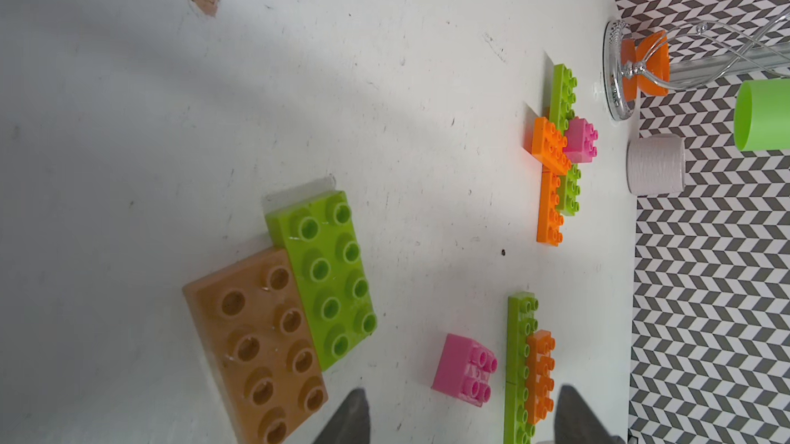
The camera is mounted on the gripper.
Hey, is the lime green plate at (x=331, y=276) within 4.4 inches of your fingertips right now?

Yes.

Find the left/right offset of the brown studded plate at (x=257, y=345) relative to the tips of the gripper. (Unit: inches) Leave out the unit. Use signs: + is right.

-2.5

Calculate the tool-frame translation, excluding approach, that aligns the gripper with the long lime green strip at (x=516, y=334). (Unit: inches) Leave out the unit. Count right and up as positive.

[2.4, -5.9]

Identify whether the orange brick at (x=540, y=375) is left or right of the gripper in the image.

right

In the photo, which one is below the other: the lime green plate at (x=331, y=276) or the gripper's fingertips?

The gripper's fingertips.

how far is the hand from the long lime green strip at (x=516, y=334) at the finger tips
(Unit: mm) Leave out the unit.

222

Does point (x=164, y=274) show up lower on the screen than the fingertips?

No.

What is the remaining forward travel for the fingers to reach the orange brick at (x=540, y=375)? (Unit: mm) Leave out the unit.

142

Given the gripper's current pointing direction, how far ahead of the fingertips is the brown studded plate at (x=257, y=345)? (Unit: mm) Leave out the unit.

29

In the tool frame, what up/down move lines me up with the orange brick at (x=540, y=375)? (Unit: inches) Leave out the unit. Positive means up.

-7.2

